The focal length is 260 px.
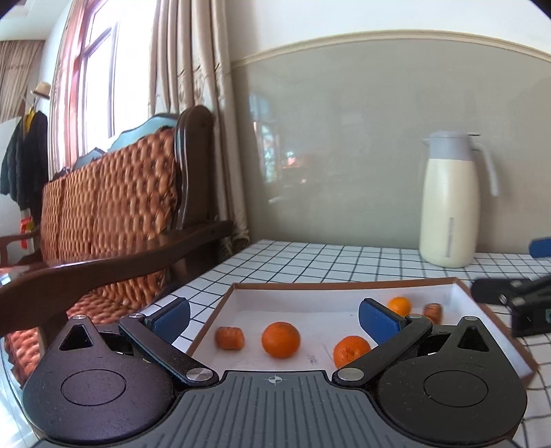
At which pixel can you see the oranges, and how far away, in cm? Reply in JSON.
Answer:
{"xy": [281, 339], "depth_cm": 26.1}

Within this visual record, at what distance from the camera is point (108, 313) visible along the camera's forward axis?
656mm

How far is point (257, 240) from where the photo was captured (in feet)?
2.632

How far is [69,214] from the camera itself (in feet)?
3.213

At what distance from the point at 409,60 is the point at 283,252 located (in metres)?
0.603

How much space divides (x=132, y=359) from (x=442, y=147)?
1.801 ft

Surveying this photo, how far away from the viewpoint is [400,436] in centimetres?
3.7

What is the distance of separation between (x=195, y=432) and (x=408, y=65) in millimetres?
737

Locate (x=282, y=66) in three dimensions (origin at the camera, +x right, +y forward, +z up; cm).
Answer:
(2.0, 62.2, 49.0)

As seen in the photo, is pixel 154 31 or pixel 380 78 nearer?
pixel 380 78

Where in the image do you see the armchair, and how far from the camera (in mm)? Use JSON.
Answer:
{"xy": [114, 221], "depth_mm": 745}

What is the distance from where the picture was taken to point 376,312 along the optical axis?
4.59 inches

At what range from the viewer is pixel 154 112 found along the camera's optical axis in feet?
2.473

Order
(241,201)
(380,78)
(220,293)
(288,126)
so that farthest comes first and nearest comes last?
(241,201)
(288,126)
(380,78)
(220,293)

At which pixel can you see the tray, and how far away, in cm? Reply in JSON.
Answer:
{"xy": [344, 287], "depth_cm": 34.0}

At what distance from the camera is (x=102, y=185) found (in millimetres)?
820

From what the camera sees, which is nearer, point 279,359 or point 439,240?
point 279,359

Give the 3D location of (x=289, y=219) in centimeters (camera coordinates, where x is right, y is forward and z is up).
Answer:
(3.9, 73.9, 5.2)

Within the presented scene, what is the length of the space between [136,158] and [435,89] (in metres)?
0.871

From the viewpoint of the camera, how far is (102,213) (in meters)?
0.798
